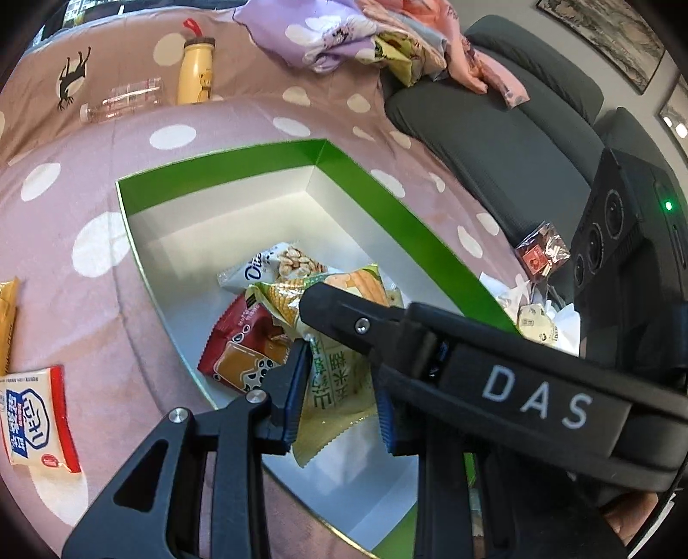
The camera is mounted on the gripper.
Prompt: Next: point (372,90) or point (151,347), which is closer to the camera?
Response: Point (151,347).

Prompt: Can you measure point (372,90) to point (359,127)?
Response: About 7.5 inches.

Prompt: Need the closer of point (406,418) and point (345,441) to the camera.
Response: Point (406,418).

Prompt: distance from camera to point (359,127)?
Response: About 20.6 inches.

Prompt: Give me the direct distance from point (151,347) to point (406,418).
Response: About 6.3 inches.

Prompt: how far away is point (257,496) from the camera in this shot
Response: About 1.7 inches.

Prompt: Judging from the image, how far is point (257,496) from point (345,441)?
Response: About 4.9 inches.

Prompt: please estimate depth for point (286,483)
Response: About 4.8 inches.

